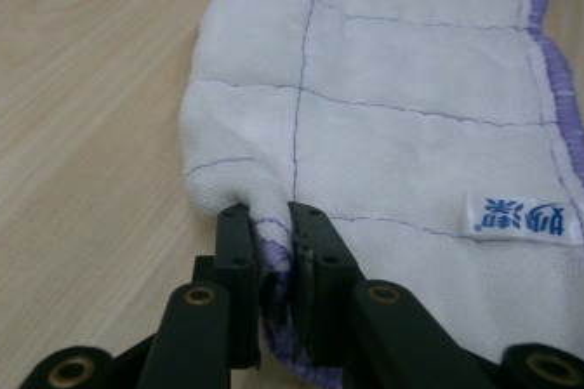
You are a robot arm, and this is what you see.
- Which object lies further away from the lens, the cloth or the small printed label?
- the cloth
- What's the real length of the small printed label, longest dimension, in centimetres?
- roughly 3 centimeters
